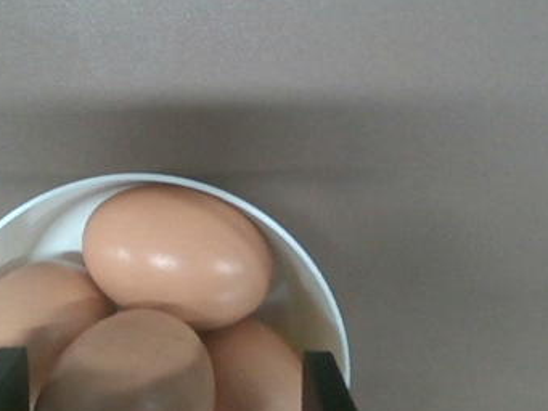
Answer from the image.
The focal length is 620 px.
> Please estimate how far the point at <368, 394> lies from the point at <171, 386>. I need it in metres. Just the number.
0.103
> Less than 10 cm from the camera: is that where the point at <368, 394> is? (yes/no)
No
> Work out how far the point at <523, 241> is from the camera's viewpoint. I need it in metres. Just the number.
0.225
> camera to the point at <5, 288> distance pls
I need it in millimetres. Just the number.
177
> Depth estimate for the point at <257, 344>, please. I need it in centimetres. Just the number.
19.0
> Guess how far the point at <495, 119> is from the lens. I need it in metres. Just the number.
0.213
